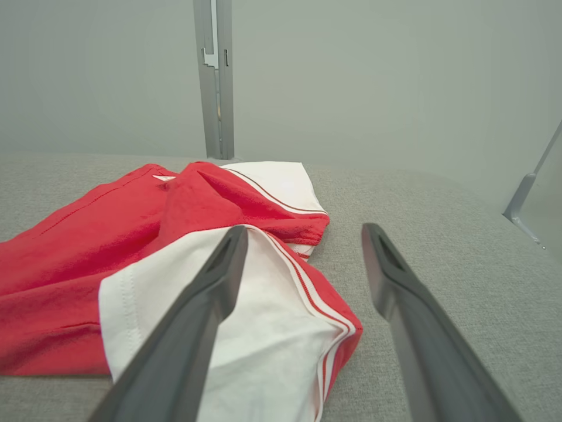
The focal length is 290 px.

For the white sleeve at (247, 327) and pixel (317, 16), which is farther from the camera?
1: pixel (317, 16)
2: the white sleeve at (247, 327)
1

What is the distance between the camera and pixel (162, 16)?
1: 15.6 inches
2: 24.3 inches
2

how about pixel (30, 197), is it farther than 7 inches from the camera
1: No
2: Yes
2

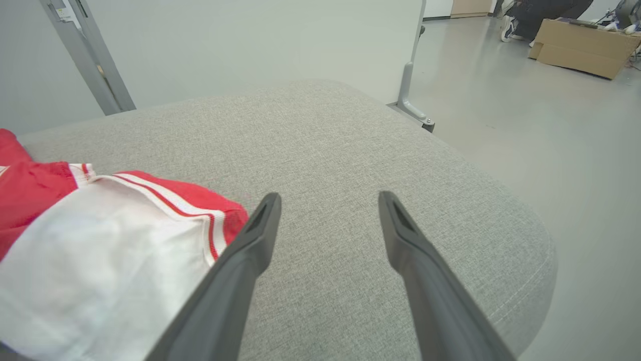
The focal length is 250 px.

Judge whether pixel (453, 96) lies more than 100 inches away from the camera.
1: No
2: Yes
1

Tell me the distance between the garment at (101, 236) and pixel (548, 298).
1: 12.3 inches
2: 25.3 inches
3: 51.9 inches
1

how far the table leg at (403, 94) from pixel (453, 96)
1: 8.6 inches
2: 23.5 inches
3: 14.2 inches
2

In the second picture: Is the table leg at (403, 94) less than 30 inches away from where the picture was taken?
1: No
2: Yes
1

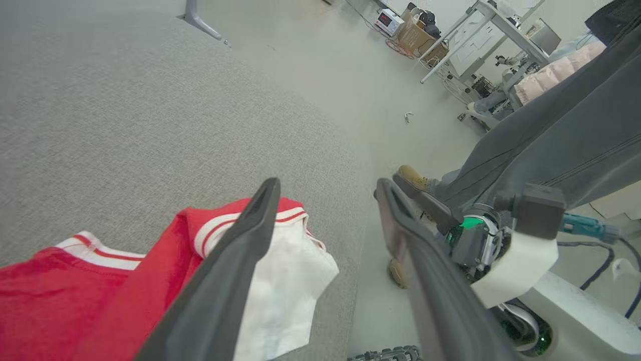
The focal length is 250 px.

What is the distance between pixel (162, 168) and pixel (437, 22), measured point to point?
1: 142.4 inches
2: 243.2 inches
1

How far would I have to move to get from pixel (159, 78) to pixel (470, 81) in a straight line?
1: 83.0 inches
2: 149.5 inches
2

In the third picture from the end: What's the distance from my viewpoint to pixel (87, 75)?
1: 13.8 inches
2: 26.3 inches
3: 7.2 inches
2

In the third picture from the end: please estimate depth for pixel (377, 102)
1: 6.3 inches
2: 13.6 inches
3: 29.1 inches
3

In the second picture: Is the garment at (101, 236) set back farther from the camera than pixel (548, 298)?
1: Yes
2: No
2

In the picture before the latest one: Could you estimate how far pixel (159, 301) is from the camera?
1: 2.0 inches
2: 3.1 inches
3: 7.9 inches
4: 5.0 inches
4

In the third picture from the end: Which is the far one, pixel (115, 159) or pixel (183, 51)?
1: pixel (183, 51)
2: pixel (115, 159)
1

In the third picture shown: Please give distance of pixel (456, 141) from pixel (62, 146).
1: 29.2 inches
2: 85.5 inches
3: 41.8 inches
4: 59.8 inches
2

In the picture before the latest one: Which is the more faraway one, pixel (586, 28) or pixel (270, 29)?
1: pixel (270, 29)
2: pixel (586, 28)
2

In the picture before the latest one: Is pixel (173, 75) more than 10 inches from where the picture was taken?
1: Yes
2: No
1

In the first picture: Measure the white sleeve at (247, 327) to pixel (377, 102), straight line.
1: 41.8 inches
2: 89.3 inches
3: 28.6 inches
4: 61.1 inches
3

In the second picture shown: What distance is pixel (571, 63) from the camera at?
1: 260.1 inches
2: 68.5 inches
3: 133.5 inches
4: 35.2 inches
2

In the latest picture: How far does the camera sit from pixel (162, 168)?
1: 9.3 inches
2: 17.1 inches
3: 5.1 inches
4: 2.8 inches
1

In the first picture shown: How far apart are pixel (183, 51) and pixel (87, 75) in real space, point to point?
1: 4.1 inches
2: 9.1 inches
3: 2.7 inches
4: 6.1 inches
2

